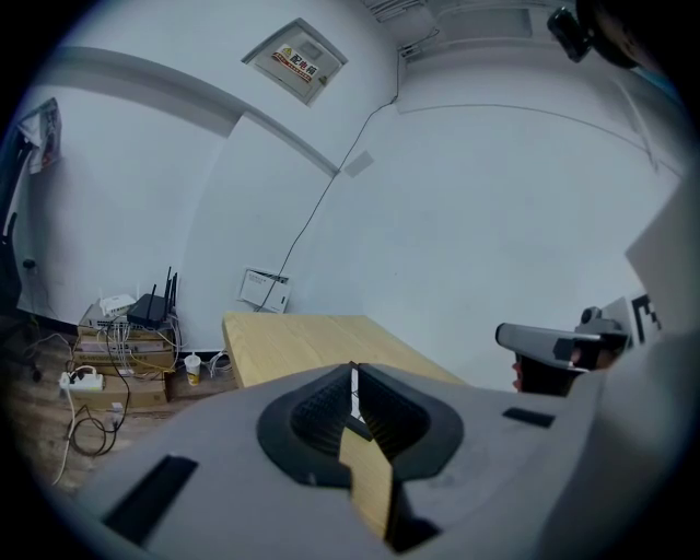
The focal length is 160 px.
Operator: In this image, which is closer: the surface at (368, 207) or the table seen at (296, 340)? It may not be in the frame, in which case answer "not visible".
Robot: the table seen at (296, 340)
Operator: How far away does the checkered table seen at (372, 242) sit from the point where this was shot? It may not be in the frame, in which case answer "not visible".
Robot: not visible
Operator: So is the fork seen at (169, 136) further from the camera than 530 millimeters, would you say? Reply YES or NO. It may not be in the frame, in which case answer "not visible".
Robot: not visible
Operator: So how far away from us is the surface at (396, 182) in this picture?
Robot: 805 millimeters
